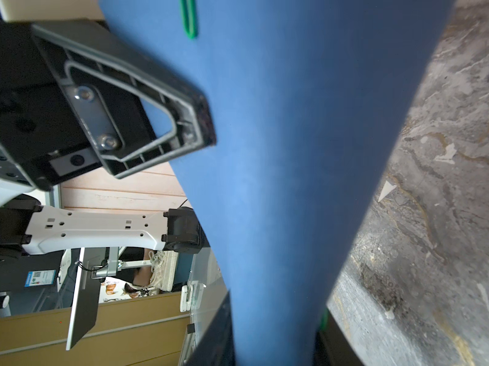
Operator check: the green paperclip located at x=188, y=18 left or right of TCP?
left
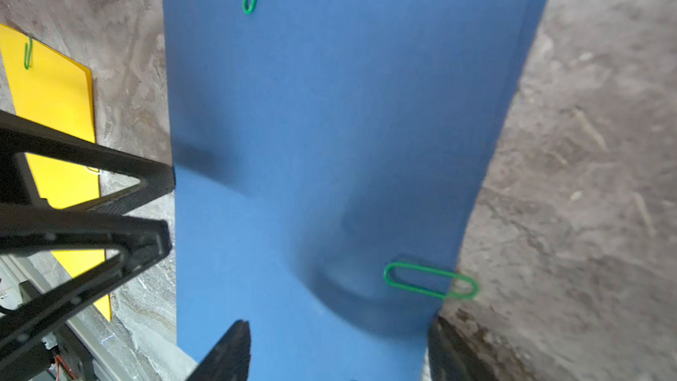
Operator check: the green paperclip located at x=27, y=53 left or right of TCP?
left
